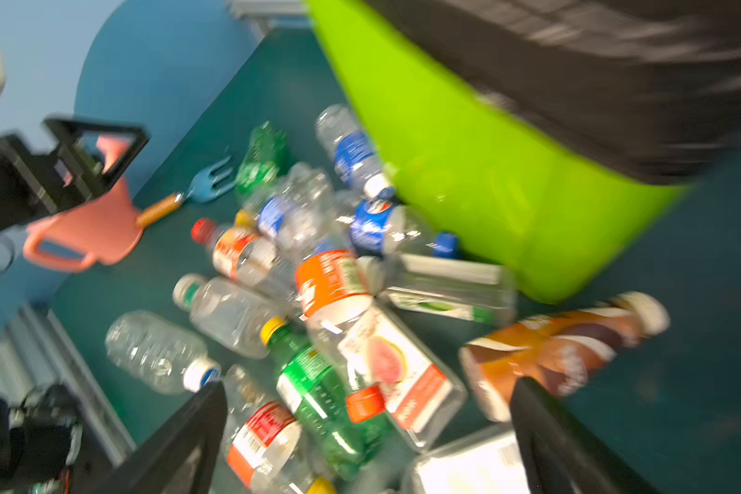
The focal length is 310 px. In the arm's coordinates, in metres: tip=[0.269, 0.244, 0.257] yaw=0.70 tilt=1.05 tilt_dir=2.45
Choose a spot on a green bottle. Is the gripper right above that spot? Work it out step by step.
Green bottle: pixel (321, 395)
Going straight down, the gripper lands at: (429, 415)
Error right in the image: about -0.092 m
Error up in the image: about 0.015 m
Image right, in the arm's axes = (cos(yaw), sin(yaw)) = (cos(0.70), sin(0.70)) = (0.765, 0.644)
Image up, in the arm's axes = (-sin(yaw), cos(yaw)) = (-0.644, 0.765)
Move = error right * image right + error up * image up = -0.092 * (0.765, 0.644) + 0.015 * (-0.644, 0.765) = (-0.080, -0.048) m
New position = tip + move = (0.269, 0.244) + (-0.080, -0.048) = (0.189, 0.196) m
Length of the move = sqrt((-0.080)^2 + (-0.048)^2) = 0.093 m
Lined up (within 0.02 m)? 0.093 >= 0.02, so no
